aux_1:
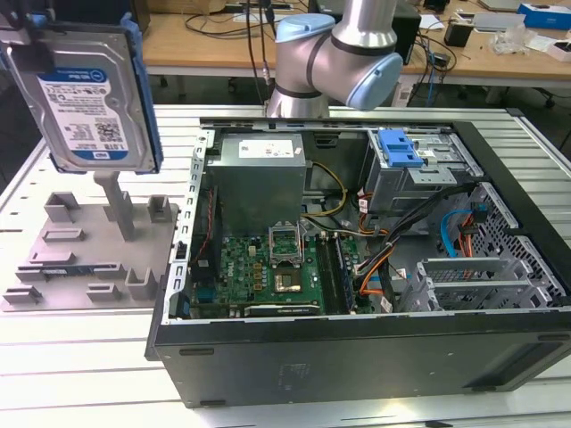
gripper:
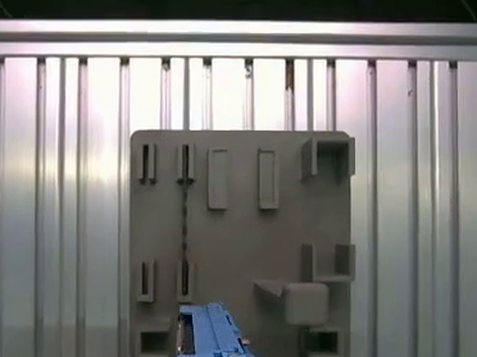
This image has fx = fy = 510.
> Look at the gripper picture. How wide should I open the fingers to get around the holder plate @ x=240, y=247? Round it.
8 inches
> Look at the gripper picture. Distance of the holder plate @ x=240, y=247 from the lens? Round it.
19 inches
